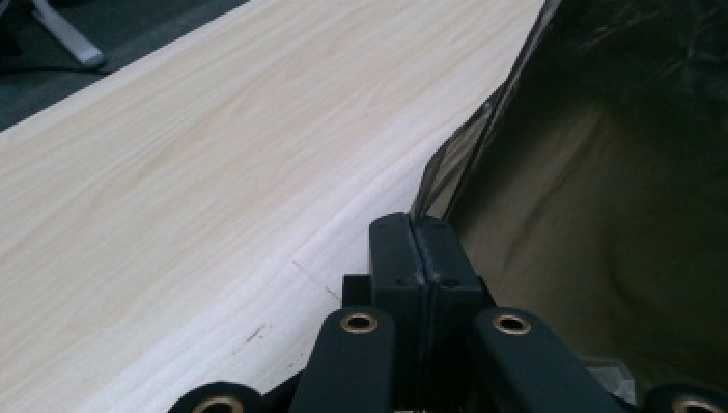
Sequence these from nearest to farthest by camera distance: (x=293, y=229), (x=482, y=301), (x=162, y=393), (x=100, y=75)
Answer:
1. (x=482, y=301)
2. (x=162, y=393)
3. (x=293, y=229)
4. (x=100, y=75)

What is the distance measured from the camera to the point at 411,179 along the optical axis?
29.0 centimetres

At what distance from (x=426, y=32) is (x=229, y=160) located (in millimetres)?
199

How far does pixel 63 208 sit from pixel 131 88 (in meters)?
0.12

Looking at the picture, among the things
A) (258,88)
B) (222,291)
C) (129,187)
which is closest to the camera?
(222,291)

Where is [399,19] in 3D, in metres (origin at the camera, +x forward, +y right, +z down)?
(0.394, 0.031, -0.162)

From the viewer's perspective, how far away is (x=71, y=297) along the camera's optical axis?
0.25 meters

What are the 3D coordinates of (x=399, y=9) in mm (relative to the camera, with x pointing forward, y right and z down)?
(404, 31, -175)

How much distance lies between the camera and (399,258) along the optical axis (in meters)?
0.09

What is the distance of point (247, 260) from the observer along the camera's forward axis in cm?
26.0

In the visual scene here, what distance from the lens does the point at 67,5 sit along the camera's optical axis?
5.555 feet

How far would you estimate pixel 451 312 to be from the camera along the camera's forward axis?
0.08 meters

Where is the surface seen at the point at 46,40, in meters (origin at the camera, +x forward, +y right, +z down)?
(1.570, -1.097, -0.573)

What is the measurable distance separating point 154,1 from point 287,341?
1.82 meters

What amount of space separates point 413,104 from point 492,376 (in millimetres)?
286

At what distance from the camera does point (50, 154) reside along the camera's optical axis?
0.32 m

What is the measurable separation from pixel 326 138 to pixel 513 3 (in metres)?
0.22

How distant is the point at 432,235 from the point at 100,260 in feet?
0.77

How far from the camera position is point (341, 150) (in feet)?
1.01

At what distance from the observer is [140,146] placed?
0.32 meters

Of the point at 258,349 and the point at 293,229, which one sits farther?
the point at 293,229

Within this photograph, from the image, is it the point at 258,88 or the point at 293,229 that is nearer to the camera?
the point at 293,229

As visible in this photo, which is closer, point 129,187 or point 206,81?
point 129,187
